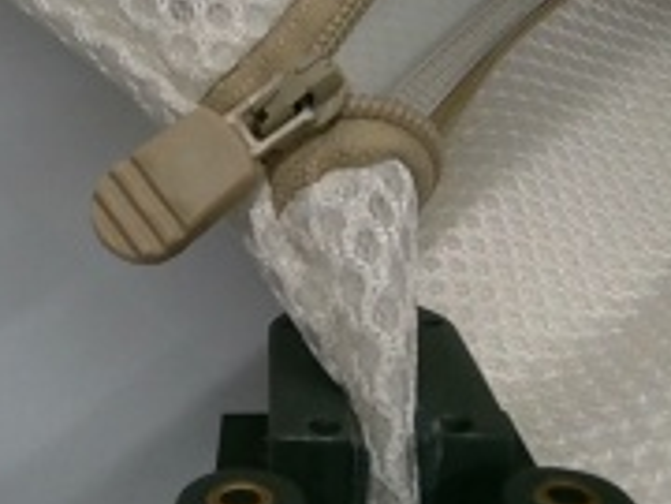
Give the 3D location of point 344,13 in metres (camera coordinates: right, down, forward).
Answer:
(0.001, -0.025, 0.090)

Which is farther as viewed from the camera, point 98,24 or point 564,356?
point 564,356

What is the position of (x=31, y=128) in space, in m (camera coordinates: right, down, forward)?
(-0.050, -0.020, 0.131)

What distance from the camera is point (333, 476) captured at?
77mm

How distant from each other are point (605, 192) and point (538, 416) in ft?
0.192

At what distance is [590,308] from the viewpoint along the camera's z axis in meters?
0.138

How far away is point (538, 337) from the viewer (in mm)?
131

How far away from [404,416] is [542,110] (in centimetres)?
10.0

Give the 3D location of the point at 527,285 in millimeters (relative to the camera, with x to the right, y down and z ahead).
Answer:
(32, 6, 138)

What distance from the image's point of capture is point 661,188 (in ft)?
0.542

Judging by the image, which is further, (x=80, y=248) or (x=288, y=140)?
(x=80, y=248)

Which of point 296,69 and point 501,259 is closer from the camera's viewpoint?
point 296,69

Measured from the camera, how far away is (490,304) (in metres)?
0.132

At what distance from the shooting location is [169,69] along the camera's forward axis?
3.48 inches

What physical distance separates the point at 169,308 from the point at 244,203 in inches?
1.55

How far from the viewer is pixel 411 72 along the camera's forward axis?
15.2cm

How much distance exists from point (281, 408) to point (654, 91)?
5.08 inches

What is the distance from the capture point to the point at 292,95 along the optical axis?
0.086 metres

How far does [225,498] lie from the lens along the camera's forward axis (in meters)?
0.071

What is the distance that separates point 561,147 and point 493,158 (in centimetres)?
1.6
